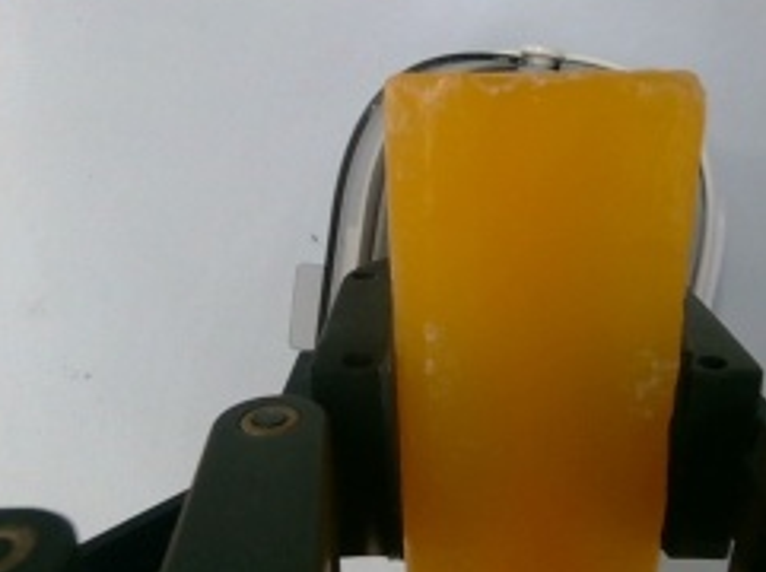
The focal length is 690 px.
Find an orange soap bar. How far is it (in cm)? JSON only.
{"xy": [541, 163], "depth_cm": 7.2}
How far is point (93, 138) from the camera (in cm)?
23.4
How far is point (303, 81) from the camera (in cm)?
21.7
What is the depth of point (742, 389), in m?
0.081
